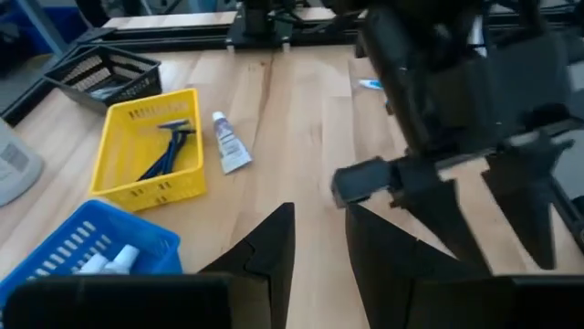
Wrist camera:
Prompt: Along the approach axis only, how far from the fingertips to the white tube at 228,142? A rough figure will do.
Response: Approx. 27 centimetres.

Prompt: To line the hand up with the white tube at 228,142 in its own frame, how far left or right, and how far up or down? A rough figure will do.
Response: Left by 10 centimetres; down by 4 centimetres.

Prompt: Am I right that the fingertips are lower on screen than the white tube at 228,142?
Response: Yes.

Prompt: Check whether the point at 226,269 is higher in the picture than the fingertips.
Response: No.

